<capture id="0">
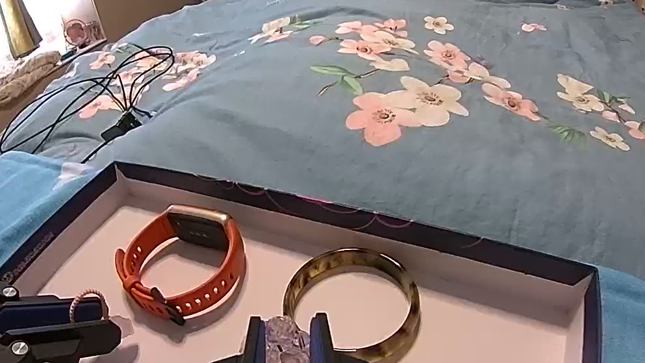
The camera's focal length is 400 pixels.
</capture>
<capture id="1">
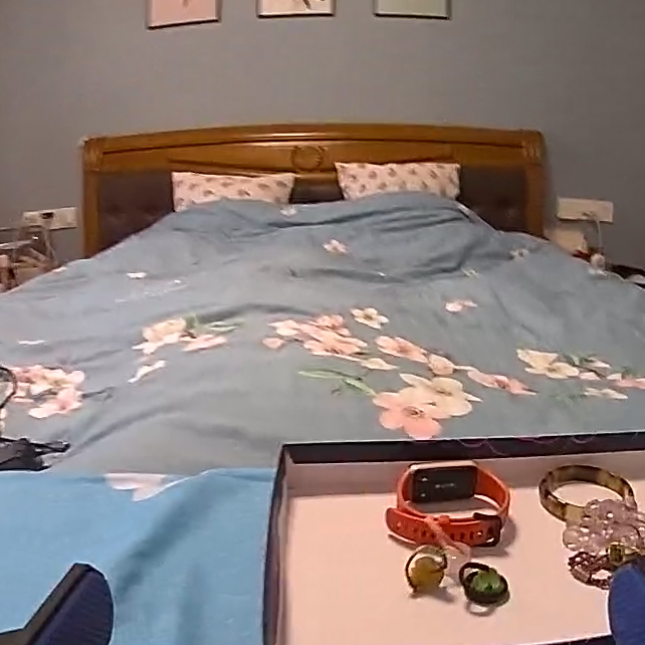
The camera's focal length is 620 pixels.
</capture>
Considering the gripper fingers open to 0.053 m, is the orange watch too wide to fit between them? Yes
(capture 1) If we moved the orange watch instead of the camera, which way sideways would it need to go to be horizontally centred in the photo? left
